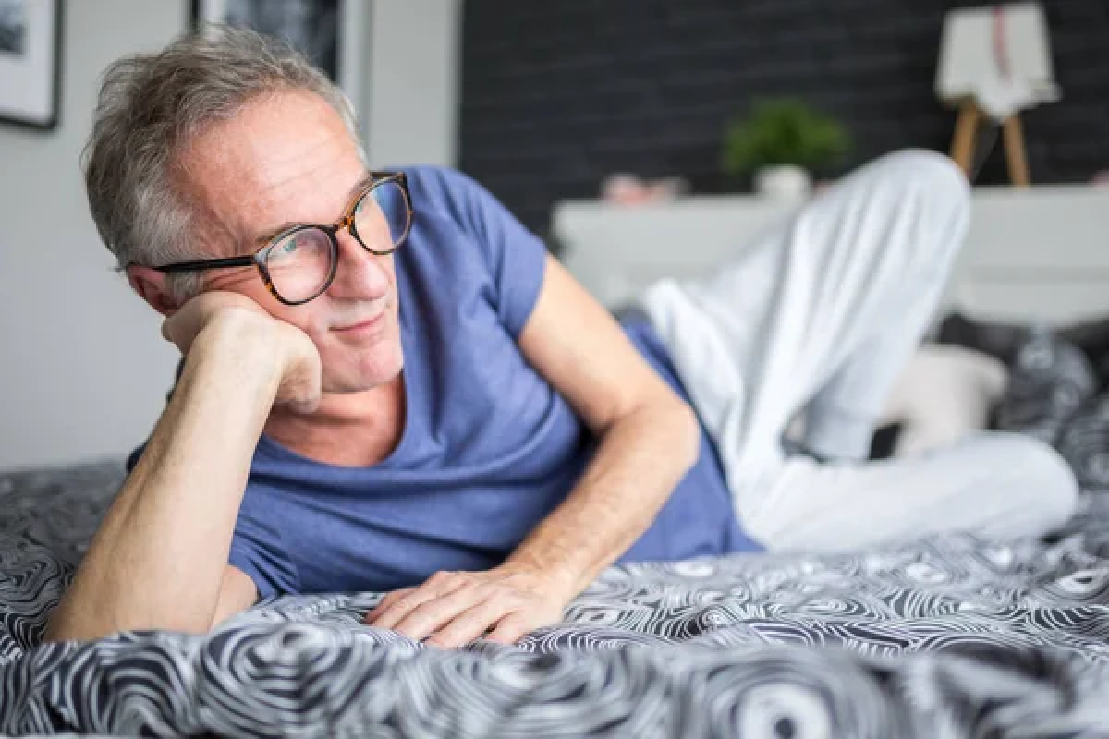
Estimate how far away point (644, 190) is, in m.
3.788
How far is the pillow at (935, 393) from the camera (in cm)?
225.2
